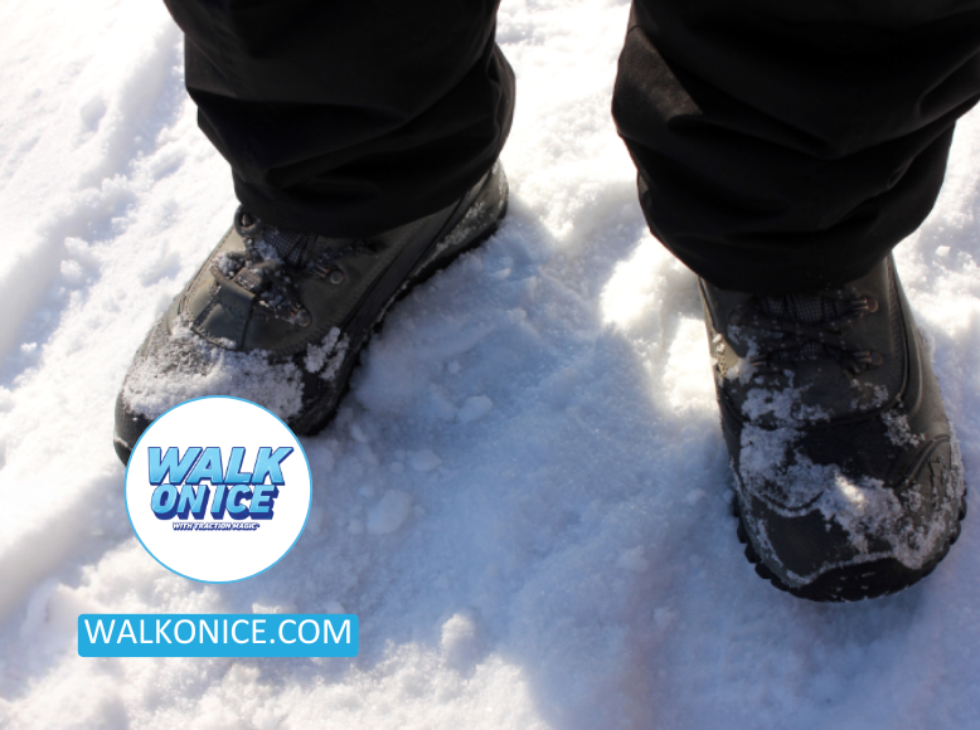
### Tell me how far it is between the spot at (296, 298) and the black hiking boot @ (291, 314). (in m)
About 0.011 meters

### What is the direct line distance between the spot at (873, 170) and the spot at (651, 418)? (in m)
About 0.195 meters

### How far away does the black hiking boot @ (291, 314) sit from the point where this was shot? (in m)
About 0.515 meters

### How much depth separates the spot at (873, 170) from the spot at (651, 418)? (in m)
About 0.126 meters

